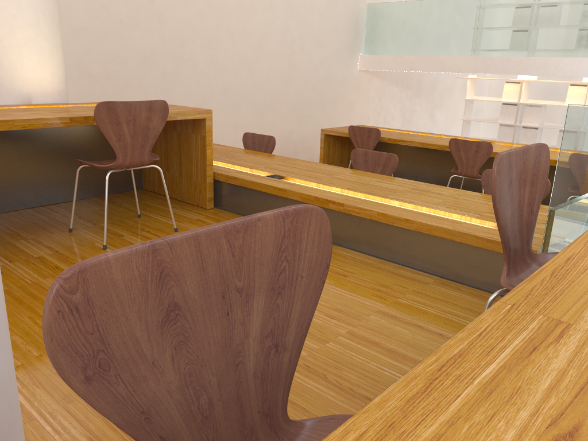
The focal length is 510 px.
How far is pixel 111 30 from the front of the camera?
5039mm

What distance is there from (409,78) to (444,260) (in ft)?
25.6

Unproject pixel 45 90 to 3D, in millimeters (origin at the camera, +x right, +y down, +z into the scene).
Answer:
(-1484, -777, 3042)

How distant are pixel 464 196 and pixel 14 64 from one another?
2645 millimetres

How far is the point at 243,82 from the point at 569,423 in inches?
251

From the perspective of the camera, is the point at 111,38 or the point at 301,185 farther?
the point at 111,38

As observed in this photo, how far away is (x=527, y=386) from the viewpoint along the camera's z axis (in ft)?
1.46

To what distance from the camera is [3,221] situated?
9.18 feet

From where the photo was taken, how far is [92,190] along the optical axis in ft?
11.0

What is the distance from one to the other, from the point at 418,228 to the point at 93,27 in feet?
13.4

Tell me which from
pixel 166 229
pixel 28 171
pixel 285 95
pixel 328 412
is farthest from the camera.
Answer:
pixel 285 95

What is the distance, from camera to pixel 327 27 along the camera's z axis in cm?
739

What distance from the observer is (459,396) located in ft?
1.41

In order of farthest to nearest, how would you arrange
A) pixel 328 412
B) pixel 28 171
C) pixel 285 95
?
pixel 285 95
pixel 28 171
pixel 328 412

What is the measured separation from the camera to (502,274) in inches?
48.9

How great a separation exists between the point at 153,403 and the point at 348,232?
207 cm

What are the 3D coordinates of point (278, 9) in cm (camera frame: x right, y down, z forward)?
(-20, -274, 661)

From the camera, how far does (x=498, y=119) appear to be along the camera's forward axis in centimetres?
832

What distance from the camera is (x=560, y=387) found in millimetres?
445

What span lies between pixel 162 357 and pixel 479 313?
5.36ft

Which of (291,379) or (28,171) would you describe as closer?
(291,379)

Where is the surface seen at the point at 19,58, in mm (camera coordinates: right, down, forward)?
(-1577, -929, 2928)

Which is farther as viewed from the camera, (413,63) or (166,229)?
(413,63)
